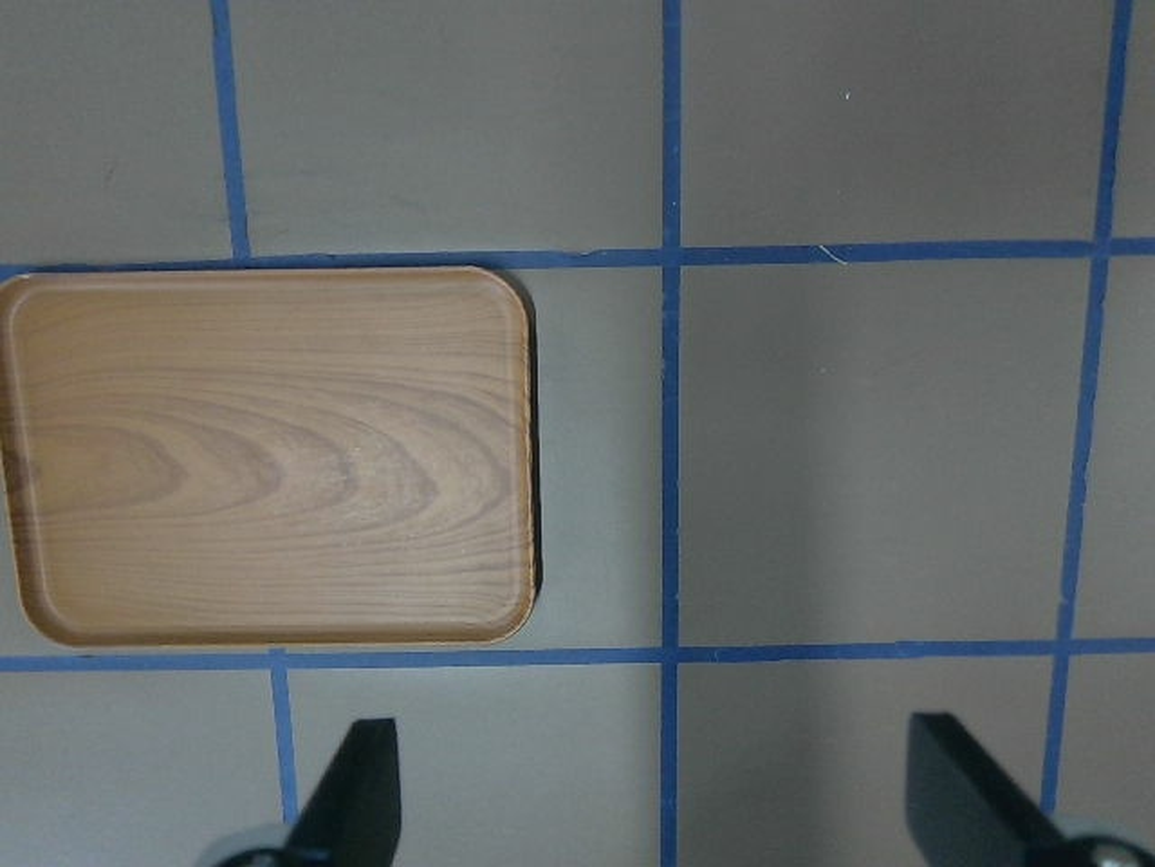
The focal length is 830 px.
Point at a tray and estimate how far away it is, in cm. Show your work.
Location: (255, 456)
Edge pixels: (264, 271), (270, 643)
Span in pixels = sqrt((270 - 264)**2 + (643 - 271)**2) = 372 px
True span ~ 22.5 cm
Depth = focal length * true span / span in pixels = 830 * 22.5 / 372 = 50.2 cm
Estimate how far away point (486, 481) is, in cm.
49.5
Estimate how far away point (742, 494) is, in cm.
49.6
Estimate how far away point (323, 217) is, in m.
0.468
